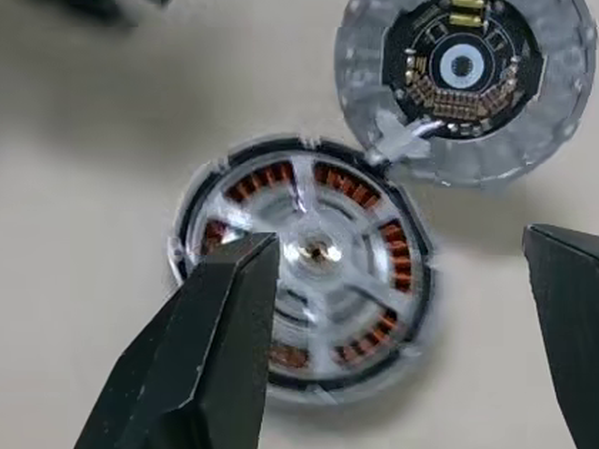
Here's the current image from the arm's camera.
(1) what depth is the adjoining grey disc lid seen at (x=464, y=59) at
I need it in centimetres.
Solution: About 18.4 centimetres.
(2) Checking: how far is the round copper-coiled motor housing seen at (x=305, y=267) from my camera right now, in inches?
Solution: About 7.7 inches.
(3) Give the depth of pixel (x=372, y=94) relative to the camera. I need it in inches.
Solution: About 7.7 inches.
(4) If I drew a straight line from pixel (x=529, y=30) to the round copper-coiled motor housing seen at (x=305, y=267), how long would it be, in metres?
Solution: About 0.110 metres.
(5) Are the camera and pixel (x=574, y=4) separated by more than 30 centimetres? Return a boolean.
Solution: False
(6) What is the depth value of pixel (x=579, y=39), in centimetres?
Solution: About 17.6 centimetres.
